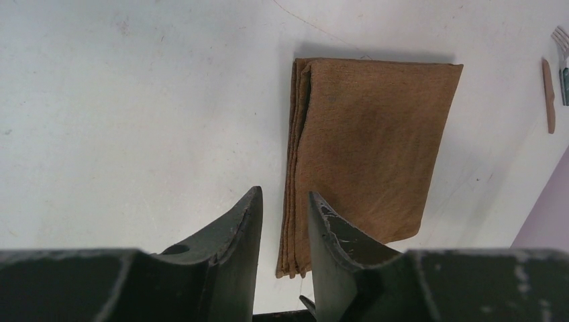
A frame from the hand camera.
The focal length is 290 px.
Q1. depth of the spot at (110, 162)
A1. 202 mm.

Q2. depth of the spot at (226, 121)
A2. 236 mm.

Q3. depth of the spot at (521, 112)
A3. 506 mm.

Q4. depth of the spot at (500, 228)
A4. 655 mm.

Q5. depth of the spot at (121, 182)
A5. 210 mm.

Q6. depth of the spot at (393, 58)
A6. 307 mm.

